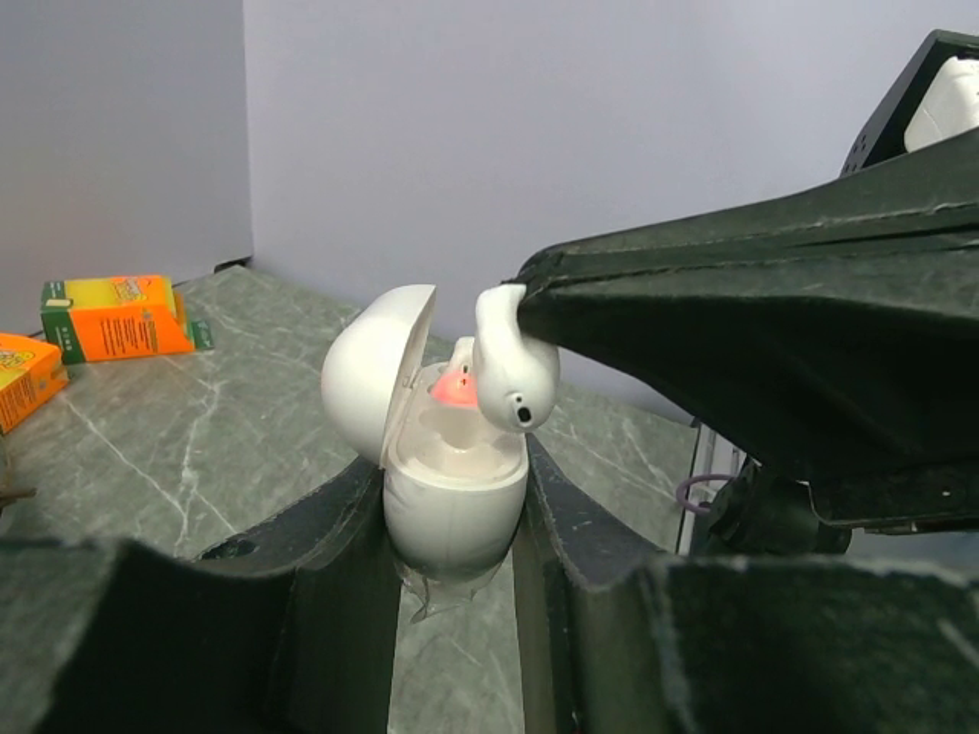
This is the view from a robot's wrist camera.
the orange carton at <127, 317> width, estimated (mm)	92
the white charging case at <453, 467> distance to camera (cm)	9.4
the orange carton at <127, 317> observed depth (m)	0.646
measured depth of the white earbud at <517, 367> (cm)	9.3
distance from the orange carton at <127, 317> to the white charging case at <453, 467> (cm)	67.8
